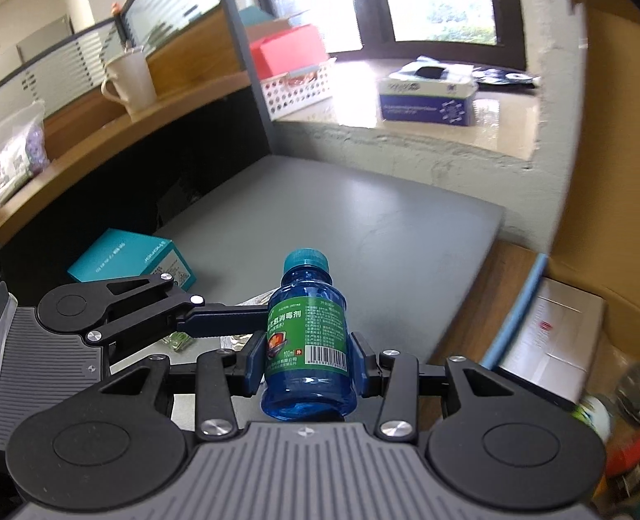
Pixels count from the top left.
How far does the camera sit from the point at <271, 68>? Measure in cm. Answer in a sentence.
From the lens, the point at <271, 68> is about 46.4 centimeters away.

How far would I have to move to get from the desk at pixel <357, 237> to the point at <74, 223> in a straight line? Measure in cm. Answer in a sentence. Write "None" for anything that's not in the picture.
Measured point to point, the desk at pixel <357, 237> and the point at <74, 223> are 48.2 centimeters apart.

Nearer to camera: the point at <378, 330>, or the point at <282, 79>? Answer in a sentence.
Of the two, the point at <378, 330> and the point at <282, 79>, the one nearest the camera is the point at <378, 330>.

